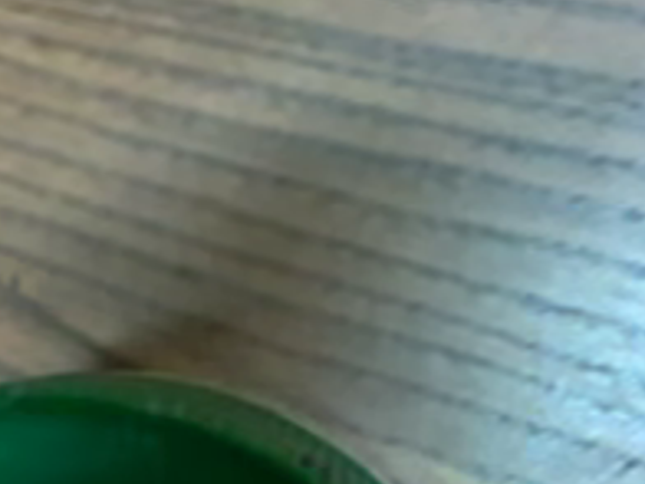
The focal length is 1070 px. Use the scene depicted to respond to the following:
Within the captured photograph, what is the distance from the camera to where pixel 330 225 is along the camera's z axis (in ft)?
0.51

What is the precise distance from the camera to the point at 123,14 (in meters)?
0.16

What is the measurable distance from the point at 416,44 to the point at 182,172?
0.04 m

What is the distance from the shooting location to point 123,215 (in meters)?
0.16

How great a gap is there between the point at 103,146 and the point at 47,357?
32 mm

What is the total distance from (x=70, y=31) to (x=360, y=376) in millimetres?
66

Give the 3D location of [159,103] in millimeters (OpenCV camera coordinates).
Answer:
(-24, -20, 158)

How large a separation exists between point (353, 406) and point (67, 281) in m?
0.04

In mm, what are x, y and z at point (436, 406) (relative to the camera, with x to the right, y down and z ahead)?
(15, 23, 150)

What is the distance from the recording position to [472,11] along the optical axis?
0.16 metres

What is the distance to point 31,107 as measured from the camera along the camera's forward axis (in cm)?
15.8

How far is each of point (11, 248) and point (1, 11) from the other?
0.119 ft

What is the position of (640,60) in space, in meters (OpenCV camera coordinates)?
(0.040, -0.023, 0.156)

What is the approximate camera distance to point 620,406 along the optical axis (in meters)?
0.15

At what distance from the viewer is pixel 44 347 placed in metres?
0.15

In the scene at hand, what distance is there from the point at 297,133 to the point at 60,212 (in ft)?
0.12

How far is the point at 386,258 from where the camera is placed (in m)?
0.15

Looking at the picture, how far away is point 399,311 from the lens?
0.15 m
